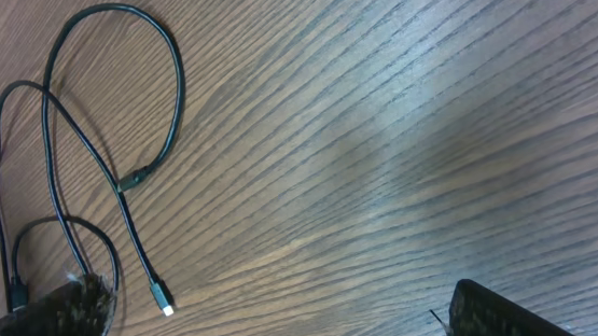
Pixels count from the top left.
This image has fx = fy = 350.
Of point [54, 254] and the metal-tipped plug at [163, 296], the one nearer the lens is the metal-tipped plug at [163, 296].
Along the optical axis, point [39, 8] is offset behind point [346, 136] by 7.1cm.
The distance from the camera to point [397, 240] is 22.0cm.
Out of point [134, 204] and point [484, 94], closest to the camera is point [484, 94].
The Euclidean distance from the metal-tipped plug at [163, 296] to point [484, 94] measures 28.5cm.
